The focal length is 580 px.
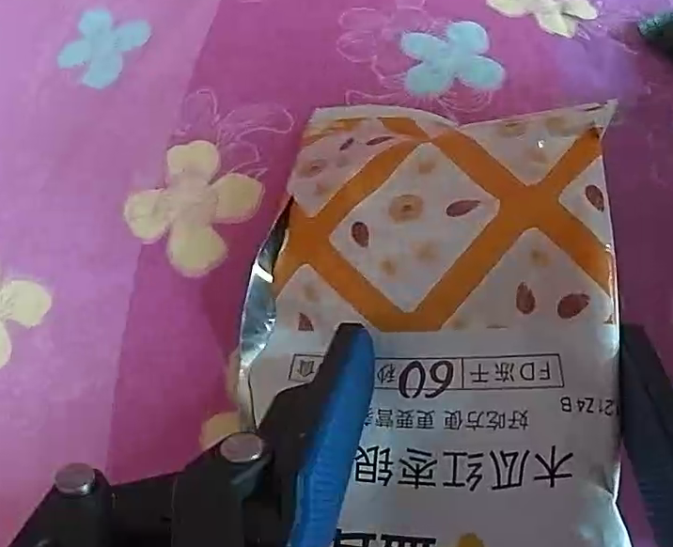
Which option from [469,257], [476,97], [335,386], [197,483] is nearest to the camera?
[197,483]

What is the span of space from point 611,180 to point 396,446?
0.11m

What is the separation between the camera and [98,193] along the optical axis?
0.16 meters

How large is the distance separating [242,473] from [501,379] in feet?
0.18

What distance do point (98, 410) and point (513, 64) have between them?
17.0cm

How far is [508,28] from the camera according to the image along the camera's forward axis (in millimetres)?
193

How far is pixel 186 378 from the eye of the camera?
0.461ft

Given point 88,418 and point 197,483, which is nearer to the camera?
point 197,483

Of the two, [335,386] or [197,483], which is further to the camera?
[335,386]

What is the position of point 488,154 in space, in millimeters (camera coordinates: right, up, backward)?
(35, 28, -130)

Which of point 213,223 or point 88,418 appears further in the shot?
point 213,223

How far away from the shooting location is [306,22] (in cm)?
19.2

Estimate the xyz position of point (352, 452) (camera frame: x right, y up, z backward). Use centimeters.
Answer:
(0.2, -3.3, -10.3)

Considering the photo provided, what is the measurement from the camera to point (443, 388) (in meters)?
0.11

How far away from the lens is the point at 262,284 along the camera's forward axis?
0.14 meters

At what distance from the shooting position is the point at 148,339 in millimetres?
144

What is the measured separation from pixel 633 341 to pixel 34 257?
15.7 centimetres

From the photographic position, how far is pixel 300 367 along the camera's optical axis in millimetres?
129

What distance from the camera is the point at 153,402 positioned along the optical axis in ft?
0.45

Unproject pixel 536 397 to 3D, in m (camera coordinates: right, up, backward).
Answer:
(0.038, -0.025, -0.106)

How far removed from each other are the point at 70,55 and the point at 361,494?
0.17m

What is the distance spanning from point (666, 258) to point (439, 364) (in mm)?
89

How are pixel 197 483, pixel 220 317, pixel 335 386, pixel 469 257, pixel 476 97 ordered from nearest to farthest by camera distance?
pixel 197 483, pixel 335 386, pixel 469 257, pixel 220 317, pixel 476 97
